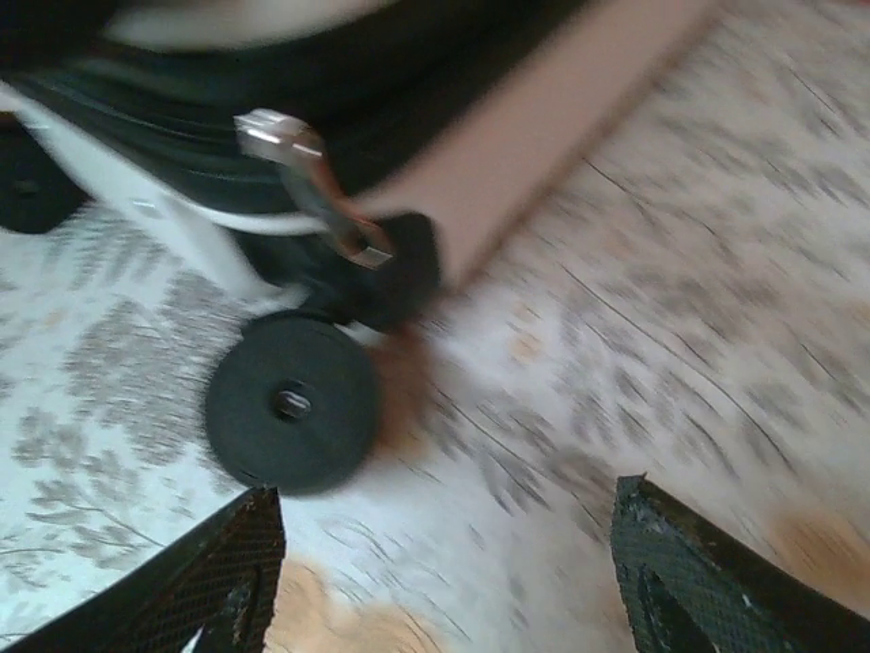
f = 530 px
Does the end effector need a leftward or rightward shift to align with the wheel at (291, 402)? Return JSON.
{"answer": "left"}

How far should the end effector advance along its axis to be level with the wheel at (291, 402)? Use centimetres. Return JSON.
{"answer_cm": 7}

